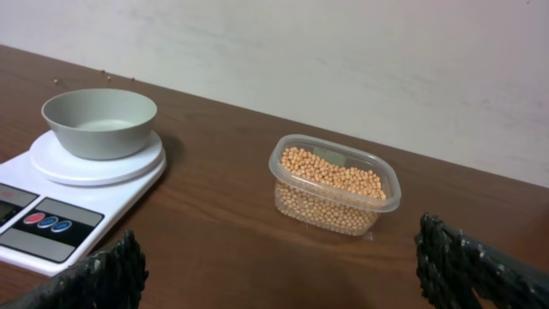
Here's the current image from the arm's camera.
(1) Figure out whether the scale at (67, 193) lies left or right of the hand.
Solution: left
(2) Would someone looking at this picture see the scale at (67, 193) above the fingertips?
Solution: yep
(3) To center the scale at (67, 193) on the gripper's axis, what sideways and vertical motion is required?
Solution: left: 21.4 cm; down: 8.6 cm
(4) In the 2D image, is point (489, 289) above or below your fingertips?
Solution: below
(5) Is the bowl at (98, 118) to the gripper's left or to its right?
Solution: left
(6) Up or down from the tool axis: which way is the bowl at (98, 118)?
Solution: down
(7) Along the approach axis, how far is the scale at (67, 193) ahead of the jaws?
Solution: 17.0 cm
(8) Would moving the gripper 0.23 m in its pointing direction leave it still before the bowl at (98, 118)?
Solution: yep
